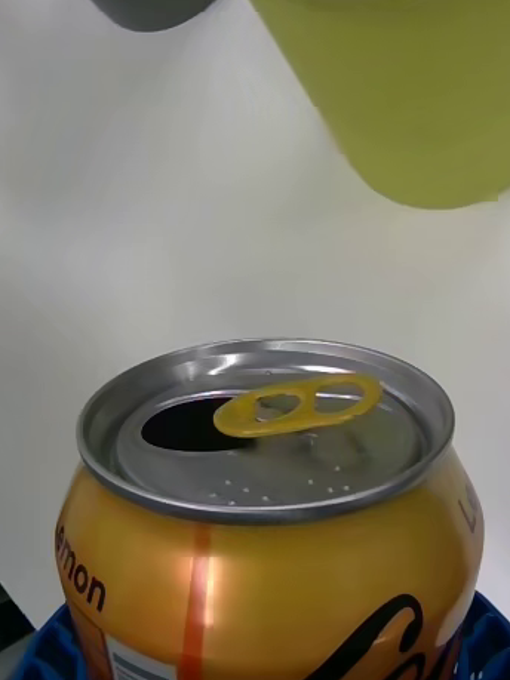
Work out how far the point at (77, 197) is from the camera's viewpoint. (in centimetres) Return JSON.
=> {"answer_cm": 54.7}
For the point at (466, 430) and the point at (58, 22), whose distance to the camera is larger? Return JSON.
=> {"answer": "point at (58, 22)"}
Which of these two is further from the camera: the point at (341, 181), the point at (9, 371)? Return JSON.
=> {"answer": "point at (9, 371)"}
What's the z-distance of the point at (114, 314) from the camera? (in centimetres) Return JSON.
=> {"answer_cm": 50.1}
